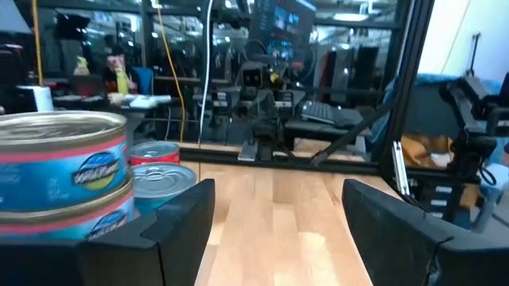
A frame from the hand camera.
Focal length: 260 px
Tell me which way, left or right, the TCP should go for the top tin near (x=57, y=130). Confirmed: left.
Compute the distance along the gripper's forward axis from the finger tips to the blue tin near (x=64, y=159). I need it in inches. Estimated 1.3 inches.
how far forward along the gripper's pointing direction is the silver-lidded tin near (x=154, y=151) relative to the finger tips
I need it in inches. About 12.8 inches.
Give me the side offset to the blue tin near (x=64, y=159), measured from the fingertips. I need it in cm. Just about 11.6 centimetres to the left.
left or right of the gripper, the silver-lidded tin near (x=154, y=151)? I'd say left.
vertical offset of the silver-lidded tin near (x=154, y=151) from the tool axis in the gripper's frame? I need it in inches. Move the gripper 4.3 inches down.
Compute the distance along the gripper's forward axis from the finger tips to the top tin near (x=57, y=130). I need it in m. Looks like 0.069 metres.
